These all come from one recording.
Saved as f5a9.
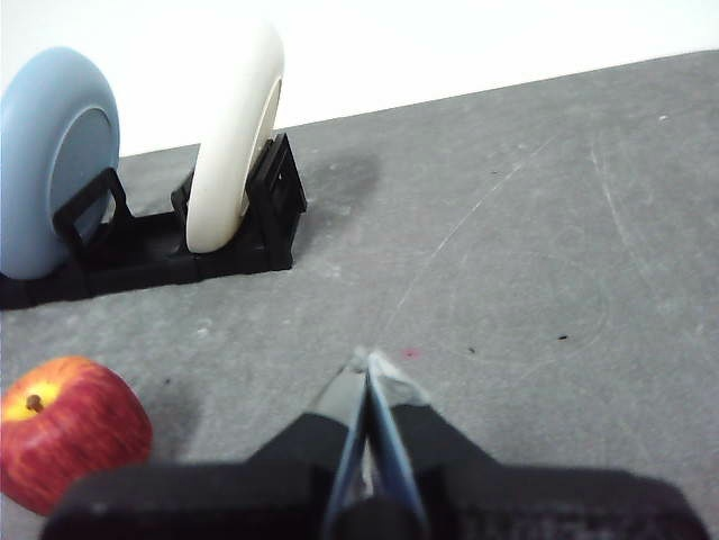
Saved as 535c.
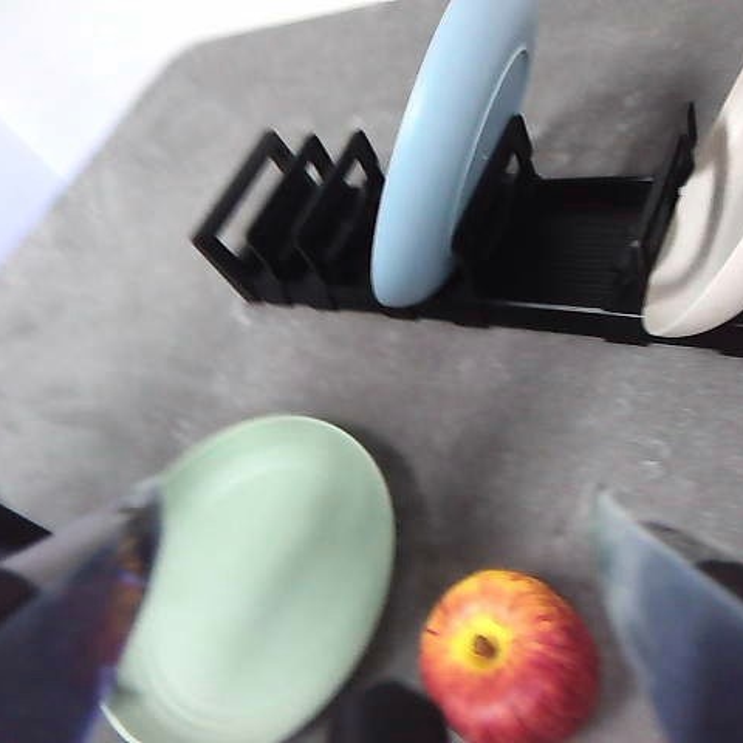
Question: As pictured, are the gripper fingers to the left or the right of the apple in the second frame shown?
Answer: left

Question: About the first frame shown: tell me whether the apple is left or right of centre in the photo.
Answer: left

